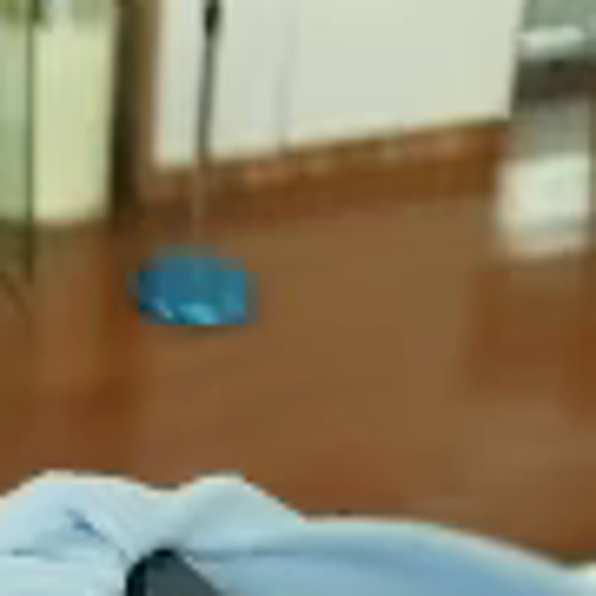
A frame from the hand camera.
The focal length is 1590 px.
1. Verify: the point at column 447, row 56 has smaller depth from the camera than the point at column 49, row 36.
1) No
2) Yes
1)
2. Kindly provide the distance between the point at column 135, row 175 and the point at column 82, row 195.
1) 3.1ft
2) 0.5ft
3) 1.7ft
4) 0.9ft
2)
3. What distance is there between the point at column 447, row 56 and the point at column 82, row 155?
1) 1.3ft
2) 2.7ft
2)
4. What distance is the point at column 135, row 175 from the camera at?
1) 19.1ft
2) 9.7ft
2)
